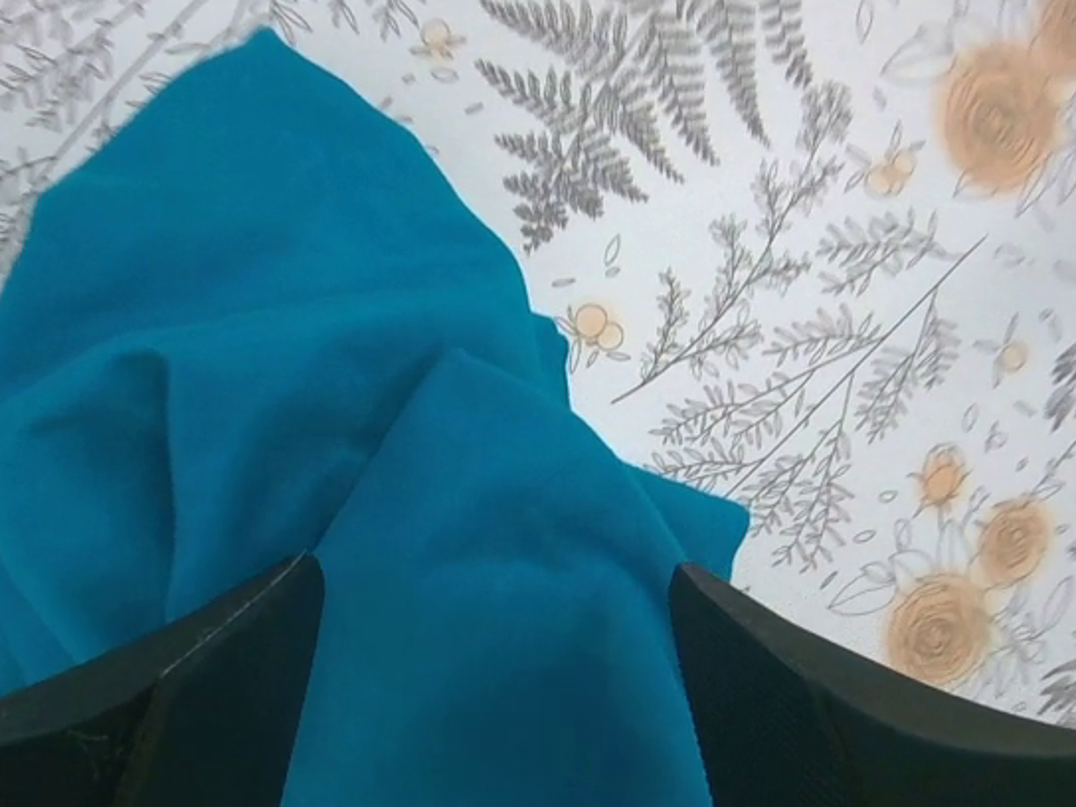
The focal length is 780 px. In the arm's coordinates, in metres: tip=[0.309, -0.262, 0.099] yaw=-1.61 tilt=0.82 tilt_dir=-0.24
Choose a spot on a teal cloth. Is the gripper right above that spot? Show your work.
Teal cloth: pixel (260, 351)
Where the gripper would land: (481, 567)
Error right in the image ≈ -0.043 m
Error up in the image ≈ 0.042 m
Image right, in the arm's axes = (cos(yaw), sin(yaw)) = (cos(-1.61), sin(-1.61)) = (-0.039, -0.999)
Image up, in the arm's axes = (-sin(yaw), cos(yaw)) = (0.999, -0.039)
Move = error right × image right + error up × image up = -0.043 × (-0.039, -0.999) + 0.042 × (0.999, -0.039) = (0.044, 0.041) m
Target = tip + move = (0.309, -0.262) + (0.044, 0.041) = (0.353, -0.221) m
Distance to move = √(0.044² + 0.041²) = 0.060 m
Lined up (within 0.02 m)? 0.060 ≥ 0.02, so no
